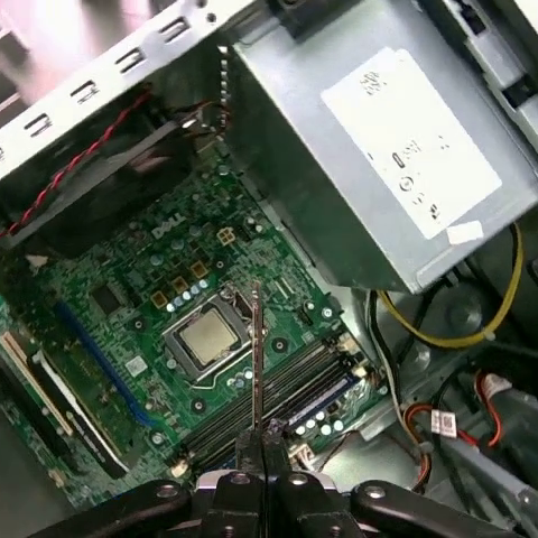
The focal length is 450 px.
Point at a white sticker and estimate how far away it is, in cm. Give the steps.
Pixel: (387, 105)
Edge pixels: (359, 67), (467, 212)
Size in the image = √((467 - 359)² + (212 - 67)²) = 181 px
Actual size ≈ 7.9 cm
Depth = focal length · actual size / size in the image = 450 · 7.9 / 181 = 19.6 cm
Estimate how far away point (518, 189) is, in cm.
19.5
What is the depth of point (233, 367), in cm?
33.3
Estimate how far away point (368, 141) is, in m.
0.193
